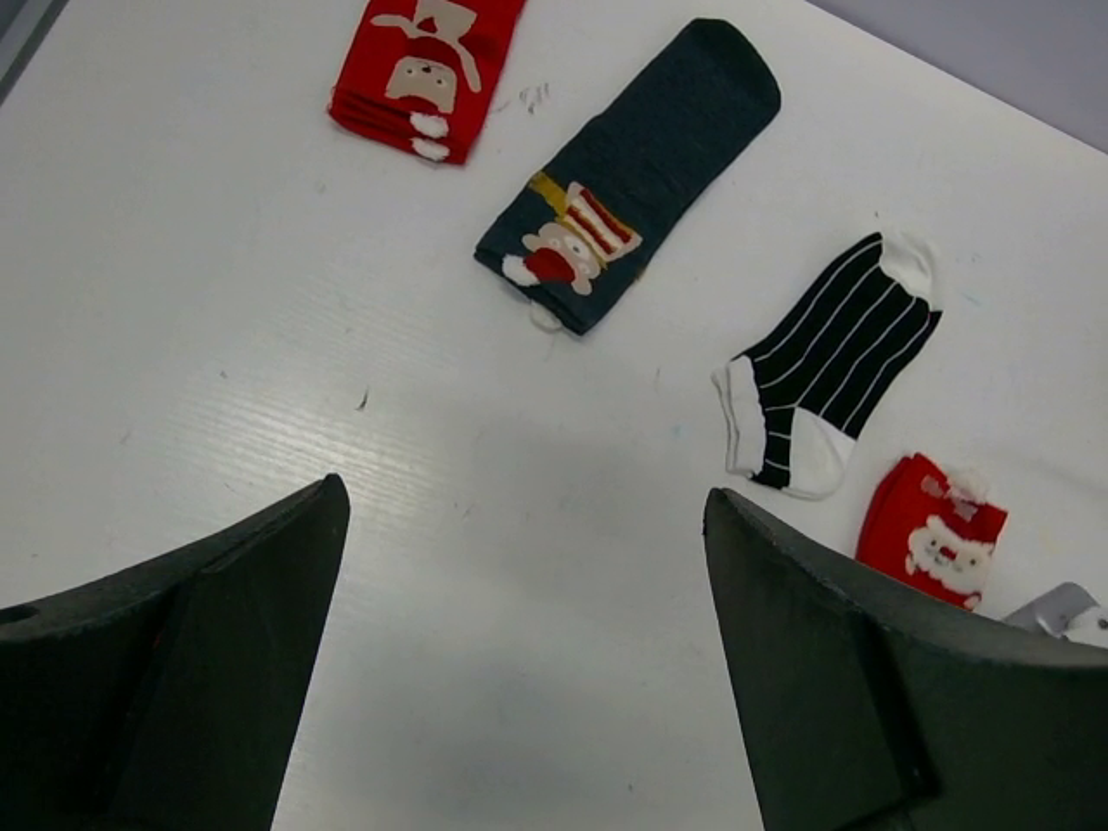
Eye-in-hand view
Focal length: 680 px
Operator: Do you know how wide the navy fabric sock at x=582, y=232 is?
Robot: About 7.8cm
